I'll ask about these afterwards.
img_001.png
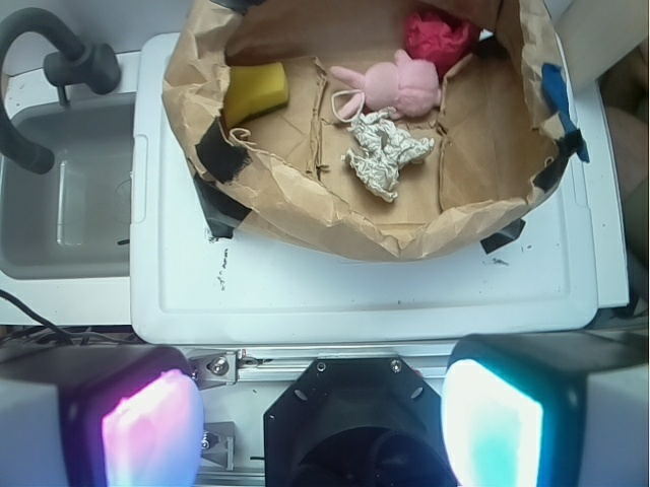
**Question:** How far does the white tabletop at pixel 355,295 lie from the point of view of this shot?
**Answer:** The camera is 28 cm from the white tabletop at pixel 355,295.

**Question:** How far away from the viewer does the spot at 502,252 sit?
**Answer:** Estimated at 28 cm.

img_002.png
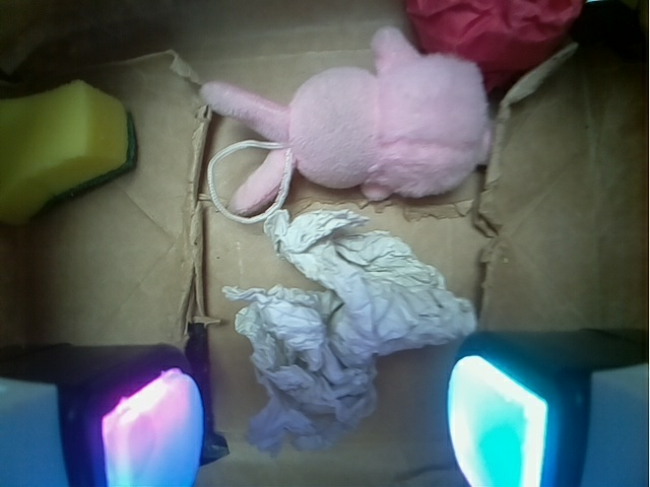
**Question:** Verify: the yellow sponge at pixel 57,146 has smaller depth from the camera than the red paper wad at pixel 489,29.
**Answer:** nope

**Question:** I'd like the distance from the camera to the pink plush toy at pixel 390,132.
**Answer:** About 9 cm from the camera.

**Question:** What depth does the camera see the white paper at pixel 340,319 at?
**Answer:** Its depth is about 9 cm.

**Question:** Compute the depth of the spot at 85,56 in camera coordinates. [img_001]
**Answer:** It's 30 cm away.

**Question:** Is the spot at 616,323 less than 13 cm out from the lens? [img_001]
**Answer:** nope

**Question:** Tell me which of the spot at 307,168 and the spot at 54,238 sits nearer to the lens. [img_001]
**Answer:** Going with the spot at 307,168.

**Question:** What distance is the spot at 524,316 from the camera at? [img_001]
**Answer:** The camera is 27 cm from the spot at 524,316.

